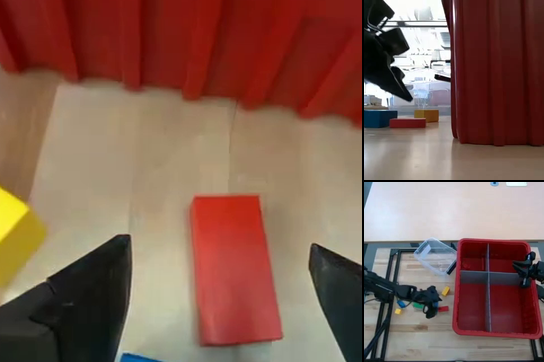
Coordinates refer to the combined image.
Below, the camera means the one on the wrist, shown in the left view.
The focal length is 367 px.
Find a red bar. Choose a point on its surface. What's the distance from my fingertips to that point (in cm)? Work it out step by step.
Where the fingertips would meet: at (218, 251), depth ≈ 11.0 cm
Red bar: at (232, 267), depth ≈ 14.8 cm
Forward = object depth - fingertip depth = 14.8 - 11.0 = 3.8 cm
Right of the fingertips ≈ 0.9 cm
Down from the fingertips ≈ 1.3 cm
Distance = √(forward² + right² + down²) = √(3.8² + 0.9² + 1.3²) = 4.1 cm
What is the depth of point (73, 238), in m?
0.160
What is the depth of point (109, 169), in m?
0.177
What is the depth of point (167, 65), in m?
0.181
